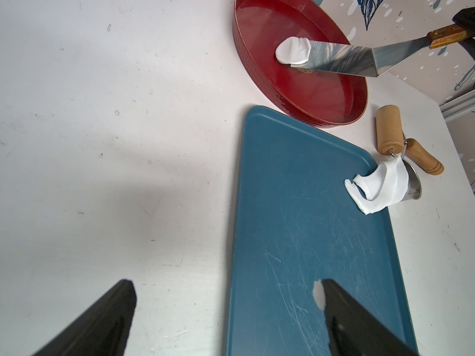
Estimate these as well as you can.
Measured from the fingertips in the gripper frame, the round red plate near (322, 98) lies 17.4 centimetres to the right, 3.8 centimetres up and 32.7 centimetres forward.
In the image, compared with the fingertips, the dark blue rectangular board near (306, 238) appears higher.
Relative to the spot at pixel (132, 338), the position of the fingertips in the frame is higher.
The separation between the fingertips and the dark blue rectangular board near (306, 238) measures 18.2 centimetres.
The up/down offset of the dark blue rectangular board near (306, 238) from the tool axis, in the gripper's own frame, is 9.0 centimetres down.
